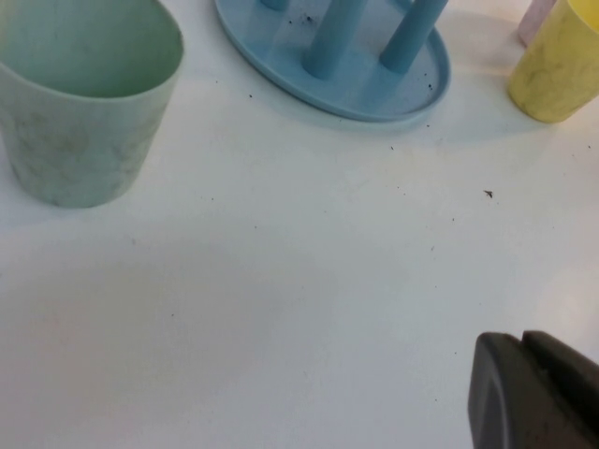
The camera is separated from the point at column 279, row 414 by 25 centimeters.
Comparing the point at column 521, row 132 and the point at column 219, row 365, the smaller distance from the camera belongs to the point at column 219, row 365.
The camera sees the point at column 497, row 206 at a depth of 39 centimeters.
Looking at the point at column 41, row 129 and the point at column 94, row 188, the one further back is the point at column 94, row 188.
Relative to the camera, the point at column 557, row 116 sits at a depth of 47 centimeters.
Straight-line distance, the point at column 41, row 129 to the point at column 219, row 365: 12 centimeters.
